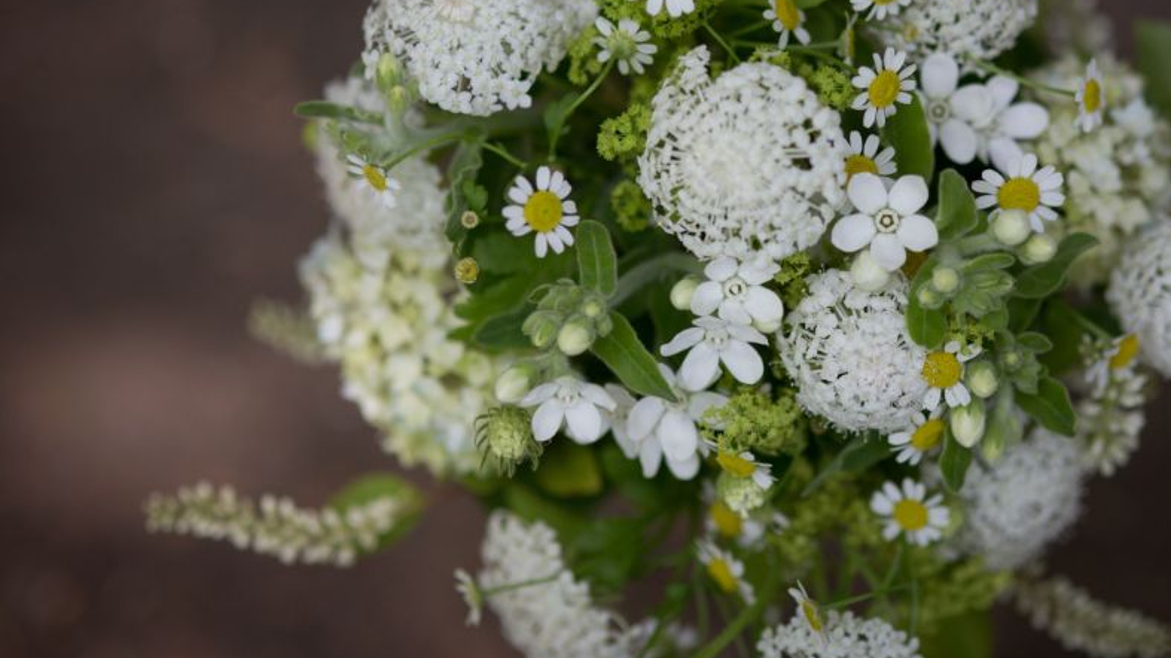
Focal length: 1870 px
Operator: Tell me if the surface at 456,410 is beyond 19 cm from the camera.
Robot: Yes.
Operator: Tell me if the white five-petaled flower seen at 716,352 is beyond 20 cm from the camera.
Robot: Yes.
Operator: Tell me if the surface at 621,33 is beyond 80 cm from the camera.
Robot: No.
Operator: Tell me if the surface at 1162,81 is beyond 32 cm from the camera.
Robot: Yes.
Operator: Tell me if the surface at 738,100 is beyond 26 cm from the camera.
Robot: Yes.
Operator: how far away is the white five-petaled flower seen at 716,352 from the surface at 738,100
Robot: The estimated distance from the white five-petaled flower seen at 716,352 to the surface at 738,100 is 5.4 cm.
